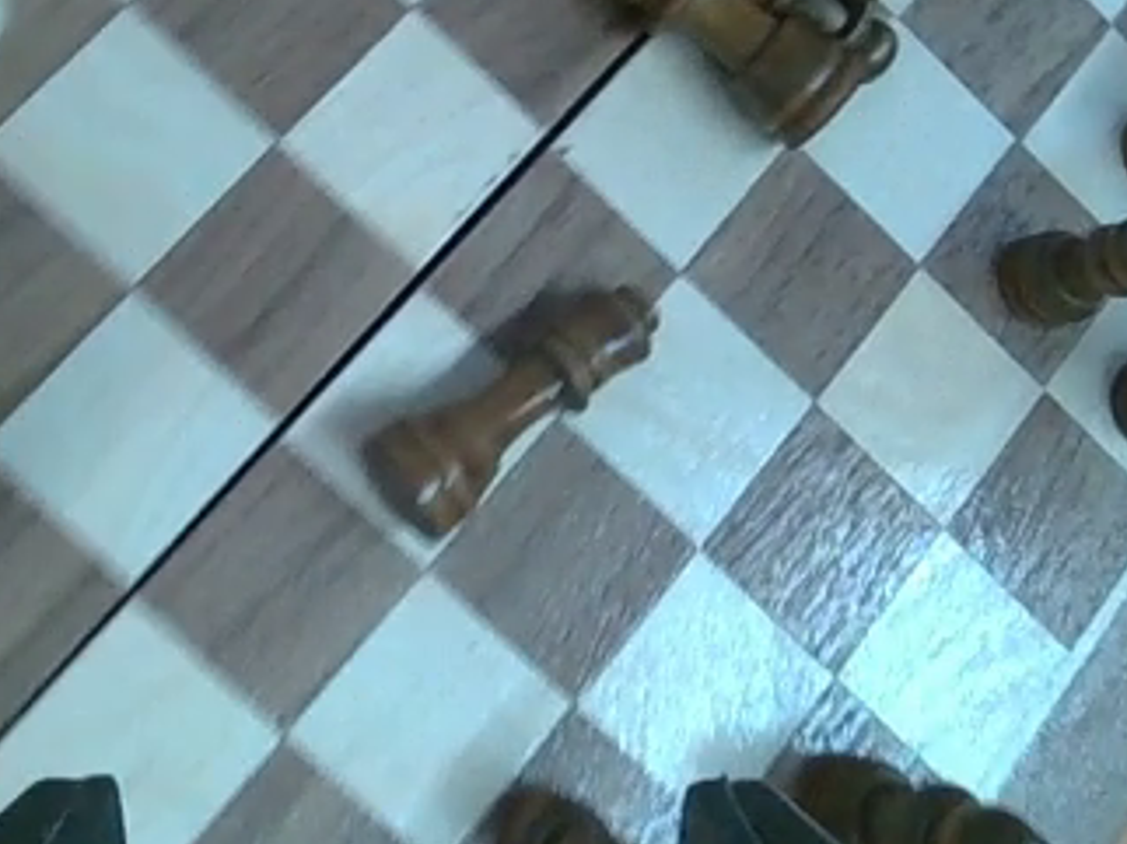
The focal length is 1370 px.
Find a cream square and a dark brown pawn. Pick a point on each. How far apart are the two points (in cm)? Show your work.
Cream square: at (134, 138), depth: about 19.8 cm
Dark brown pawn: at (1058, 278), depth: about 21.7 cm
Offset across the image: about 14.5 cm
Depth offset = 21.7 - 19.8 = 1.9 cm
Distance = sqrt(offset across the image^2 + depth offset^2) = sqrt(14.5^2 + 1.9^2) = 14.6 cm
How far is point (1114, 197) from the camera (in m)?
0.234
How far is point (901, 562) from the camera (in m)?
0.216
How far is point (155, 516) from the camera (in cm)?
19.0
